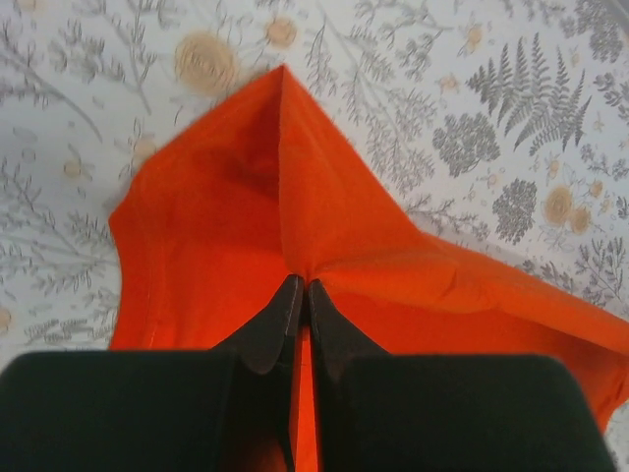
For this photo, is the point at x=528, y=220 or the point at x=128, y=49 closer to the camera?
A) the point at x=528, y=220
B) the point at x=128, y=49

B

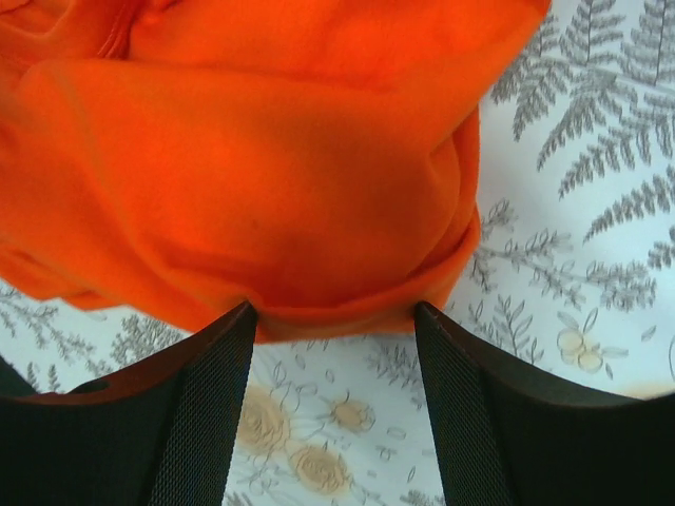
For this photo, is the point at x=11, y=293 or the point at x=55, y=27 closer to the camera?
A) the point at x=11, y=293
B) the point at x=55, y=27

B

